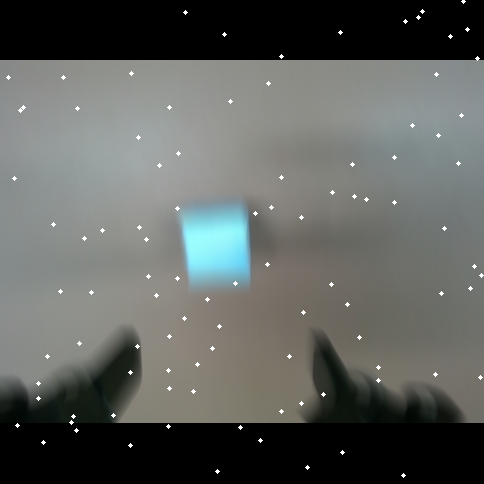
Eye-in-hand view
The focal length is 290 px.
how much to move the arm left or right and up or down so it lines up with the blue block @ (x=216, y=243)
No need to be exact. 1 in left and 2 in up
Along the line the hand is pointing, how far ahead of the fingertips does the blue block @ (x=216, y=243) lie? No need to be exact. 4 in
